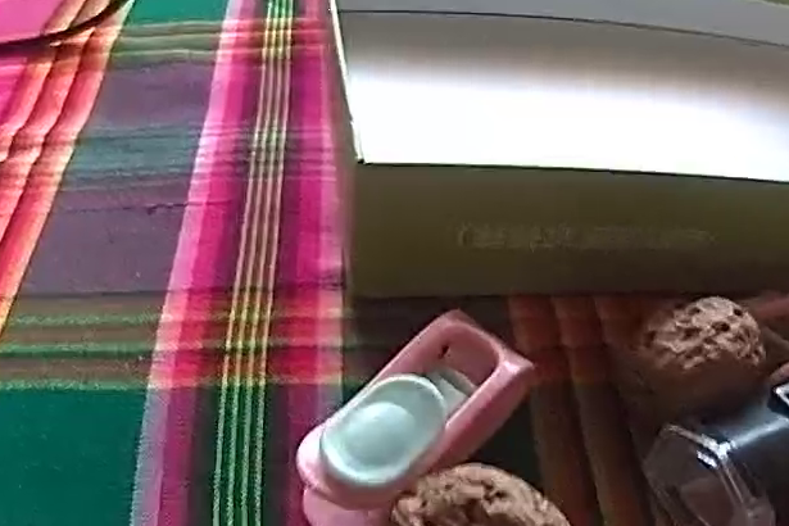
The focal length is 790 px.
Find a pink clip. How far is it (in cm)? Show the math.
Pixel: (456, 381)
Endpoints: (307, 518), (500, 342)
Span in pixels = √((500 − 307)² + (518 − 342)²) = 261 px
Physical span ≈ 4.6 cm
Depth = focal length × physical span / span in pixels = 790 × 4.6 / 261 = 13.9 cm
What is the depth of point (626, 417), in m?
0.156
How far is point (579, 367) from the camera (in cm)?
16.3
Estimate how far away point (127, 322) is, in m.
0.162
